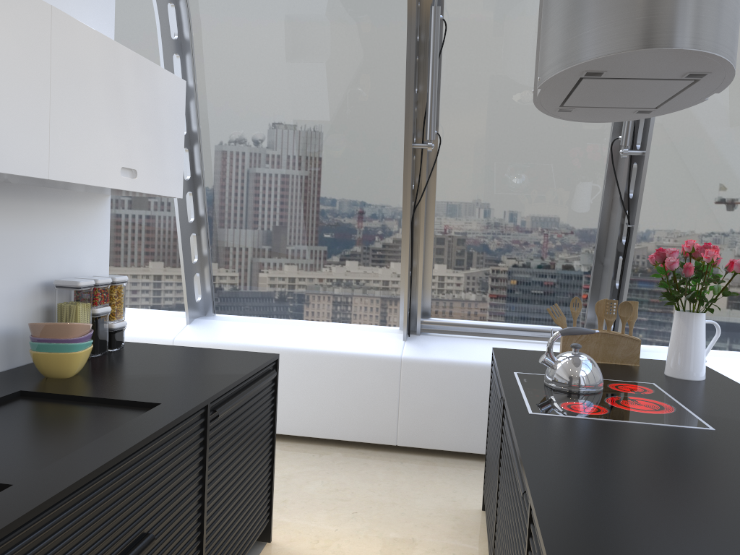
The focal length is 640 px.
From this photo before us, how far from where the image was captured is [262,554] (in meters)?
2.77

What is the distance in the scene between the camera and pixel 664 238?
409cm

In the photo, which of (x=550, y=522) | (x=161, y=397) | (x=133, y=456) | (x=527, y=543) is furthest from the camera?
(x=161, y=397)

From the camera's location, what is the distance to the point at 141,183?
249cm

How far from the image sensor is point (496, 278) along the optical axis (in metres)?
4.36

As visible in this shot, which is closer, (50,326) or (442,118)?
(50,326)

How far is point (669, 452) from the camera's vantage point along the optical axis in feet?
5.70

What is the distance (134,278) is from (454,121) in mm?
2613

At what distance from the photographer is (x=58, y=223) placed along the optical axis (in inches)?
100

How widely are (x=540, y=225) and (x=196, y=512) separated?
293 centimetres

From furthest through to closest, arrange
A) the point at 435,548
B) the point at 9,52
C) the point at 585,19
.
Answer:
the point at 435,548 > the point at 585,19 > the point at 9,52

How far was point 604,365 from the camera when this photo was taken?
2.95 m

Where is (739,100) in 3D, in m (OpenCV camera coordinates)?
(2.17, -1.04, 3.76)

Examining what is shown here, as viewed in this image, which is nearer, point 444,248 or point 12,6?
point 12,6

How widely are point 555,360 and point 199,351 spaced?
1.49 metres

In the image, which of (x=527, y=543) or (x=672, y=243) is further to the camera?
(x=672, y=243)

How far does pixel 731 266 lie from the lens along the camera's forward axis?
2704 mm

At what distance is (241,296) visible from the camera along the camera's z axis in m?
4.71

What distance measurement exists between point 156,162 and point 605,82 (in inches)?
67.7

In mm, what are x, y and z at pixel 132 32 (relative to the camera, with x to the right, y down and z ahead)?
(-1546, -1598, 4175)

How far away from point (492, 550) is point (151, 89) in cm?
224

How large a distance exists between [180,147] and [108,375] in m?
1.06

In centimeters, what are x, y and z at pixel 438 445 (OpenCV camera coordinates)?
(43, 107, 408)
